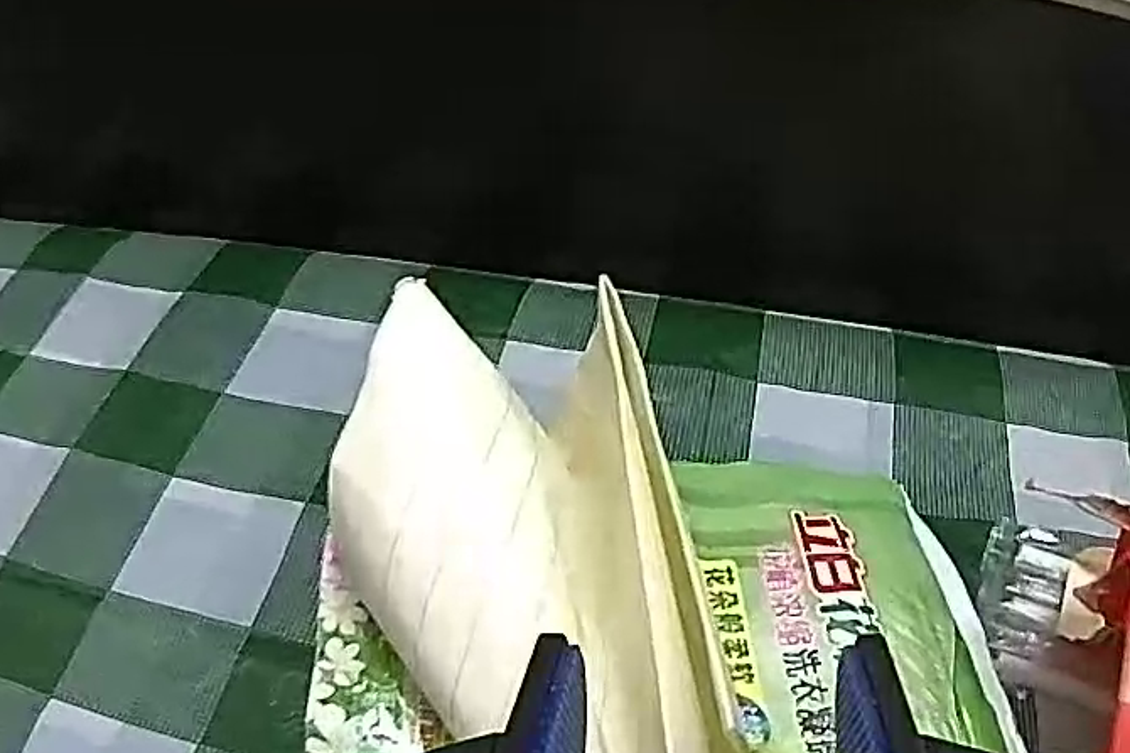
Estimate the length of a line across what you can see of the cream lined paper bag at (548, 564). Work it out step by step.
Real span ~ 4.8 cm
Opposite edges: (372, 612), (685, 527)
Span in the image = sqrt((685 - 372)**2 + (612 - 527)**2) = 324 px
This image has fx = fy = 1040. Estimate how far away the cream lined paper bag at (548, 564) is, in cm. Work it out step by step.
Depth = focal length * real span / span in the image = 1040 * 4.8 / 324 = 15.4 cm
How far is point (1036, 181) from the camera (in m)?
0.239
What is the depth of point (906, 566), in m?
0.199
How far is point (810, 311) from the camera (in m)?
0.269
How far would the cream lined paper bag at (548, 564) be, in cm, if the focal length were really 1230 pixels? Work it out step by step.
Depth = focal length * real span / span in the image = 1230 * 4.8 / 324 = 18.2 cm
